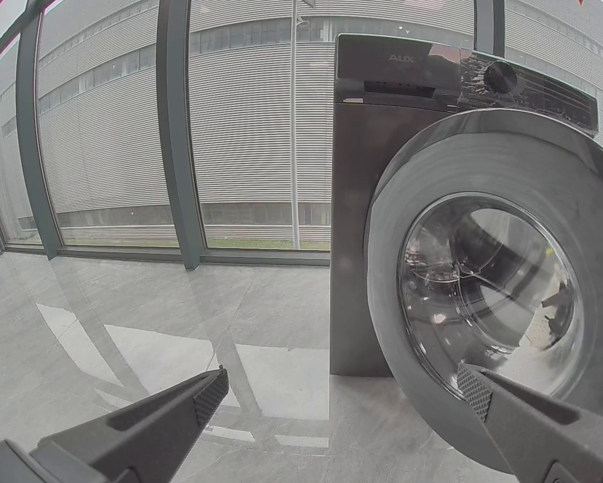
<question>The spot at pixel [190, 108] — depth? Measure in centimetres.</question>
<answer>111.7</answer>
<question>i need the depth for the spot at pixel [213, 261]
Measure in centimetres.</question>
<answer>137.7</answer>
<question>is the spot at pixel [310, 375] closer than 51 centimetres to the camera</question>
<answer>Nope.</answer>
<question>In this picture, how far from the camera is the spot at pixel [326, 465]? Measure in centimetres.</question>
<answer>43.9</answer>
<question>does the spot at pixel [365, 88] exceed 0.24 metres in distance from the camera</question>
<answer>Yep.</answer>
